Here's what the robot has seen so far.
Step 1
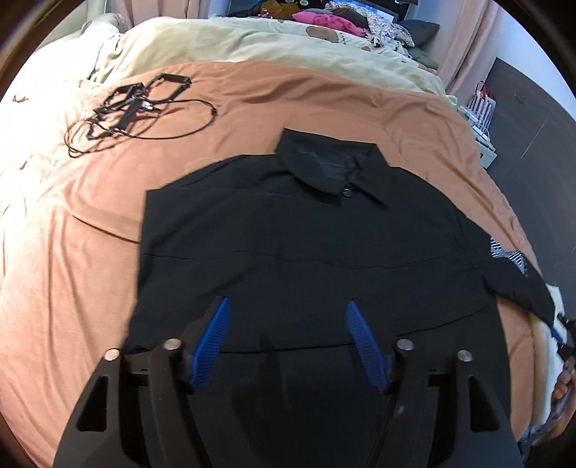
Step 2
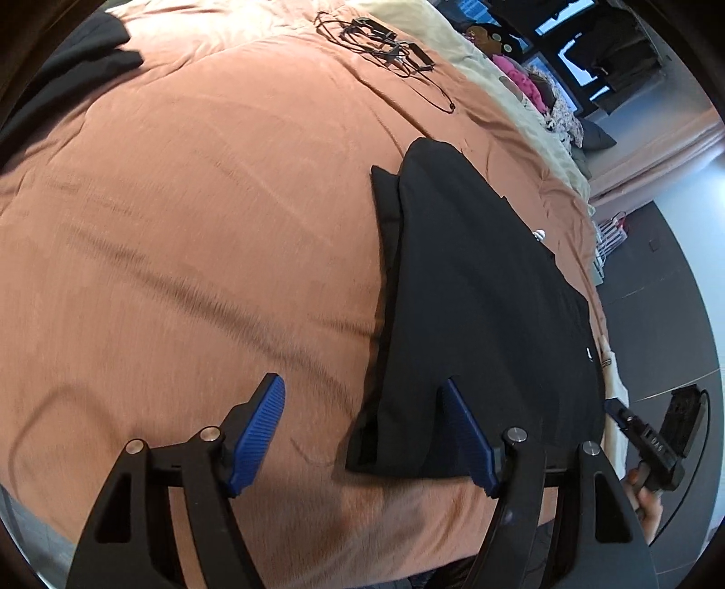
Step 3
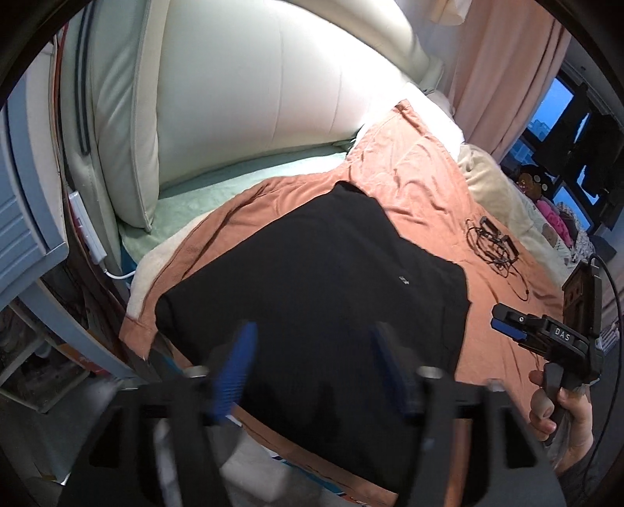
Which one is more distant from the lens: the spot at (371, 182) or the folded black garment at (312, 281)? spot at (371, 182)
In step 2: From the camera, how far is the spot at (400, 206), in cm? 20.1
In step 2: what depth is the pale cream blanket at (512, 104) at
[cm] 73.2
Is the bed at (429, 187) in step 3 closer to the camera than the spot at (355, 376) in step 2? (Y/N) N
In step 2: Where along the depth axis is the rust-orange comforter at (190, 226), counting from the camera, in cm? 11.9
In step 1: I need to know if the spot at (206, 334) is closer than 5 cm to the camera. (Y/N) N
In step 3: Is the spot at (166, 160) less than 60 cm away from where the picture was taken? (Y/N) Y
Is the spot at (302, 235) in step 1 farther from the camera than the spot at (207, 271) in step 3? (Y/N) Y
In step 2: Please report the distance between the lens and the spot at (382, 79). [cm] 37.1
